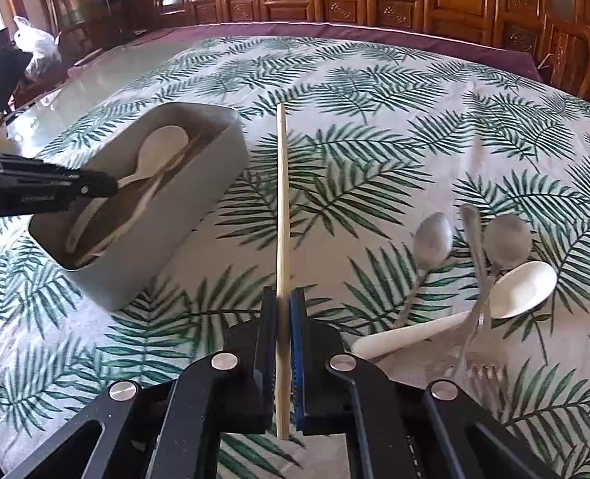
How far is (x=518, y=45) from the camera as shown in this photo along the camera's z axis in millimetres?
775

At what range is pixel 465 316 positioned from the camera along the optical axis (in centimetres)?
18.5

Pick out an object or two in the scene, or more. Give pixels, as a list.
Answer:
- pale chopstick [282,200]

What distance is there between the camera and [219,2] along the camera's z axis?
1.205 m

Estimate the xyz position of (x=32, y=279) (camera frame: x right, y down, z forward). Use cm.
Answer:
(-25.2, 4.4, 23.7)

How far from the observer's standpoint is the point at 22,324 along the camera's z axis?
0.674 feet

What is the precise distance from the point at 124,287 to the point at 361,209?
0.191 m

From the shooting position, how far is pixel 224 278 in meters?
0.228

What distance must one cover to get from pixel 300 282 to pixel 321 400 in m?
0.149

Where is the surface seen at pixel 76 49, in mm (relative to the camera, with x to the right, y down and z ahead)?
(-1164, -997, 1217)

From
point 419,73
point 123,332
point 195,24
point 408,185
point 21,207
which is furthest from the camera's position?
point 195,24

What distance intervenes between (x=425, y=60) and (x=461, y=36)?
67.6 centimetres

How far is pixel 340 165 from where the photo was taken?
0.956 ft

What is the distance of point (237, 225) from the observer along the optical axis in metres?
0.259

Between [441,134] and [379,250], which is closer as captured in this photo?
[379,250]

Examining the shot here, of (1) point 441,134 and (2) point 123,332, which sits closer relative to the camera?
(2) point 123,332

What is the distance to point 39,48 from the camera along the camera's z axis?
116.5 cm

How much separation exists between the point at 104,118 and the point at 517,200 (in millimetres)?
575
